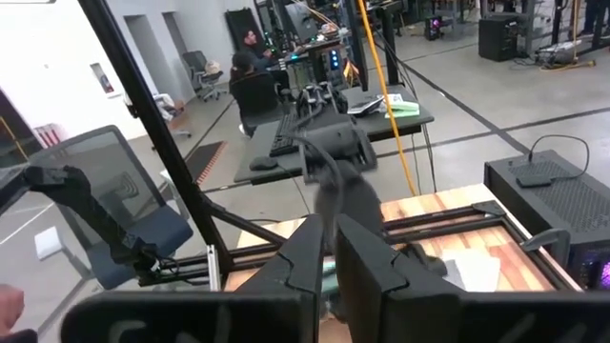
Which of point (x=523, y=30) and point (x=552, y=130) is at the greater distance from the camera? Point (x=523, y=30)
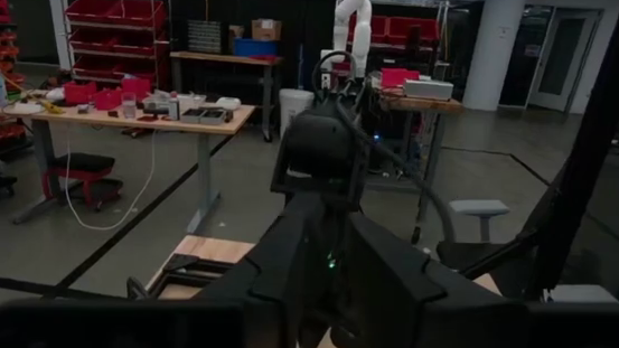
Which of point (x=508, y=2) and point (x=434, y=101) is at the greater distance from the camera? Point (x=508, y=2)
